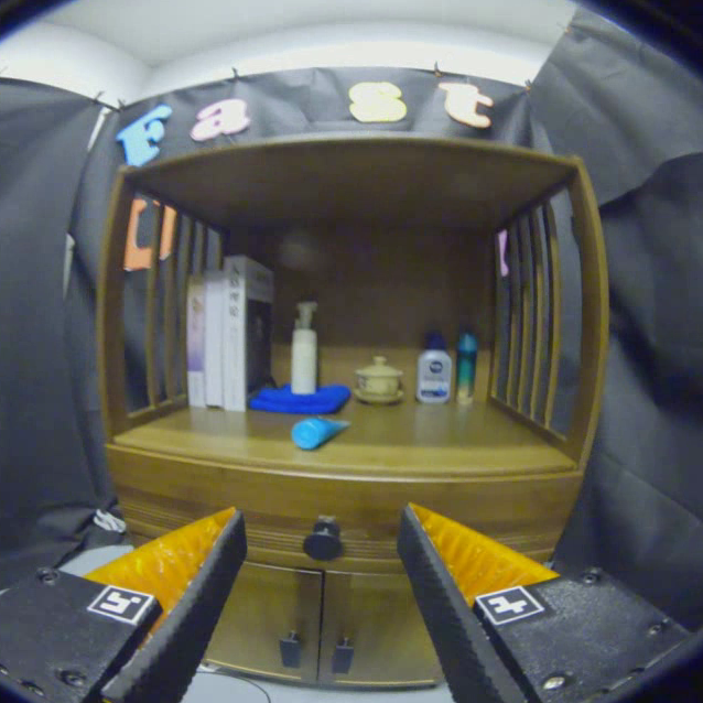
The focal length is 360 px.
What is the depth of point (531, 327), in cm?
45.6
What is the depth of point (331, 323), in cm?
65.2
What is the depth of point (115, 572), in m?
0.078
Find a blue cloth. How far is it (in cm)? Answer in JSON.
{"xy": [271, 399], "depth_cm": 54.2}
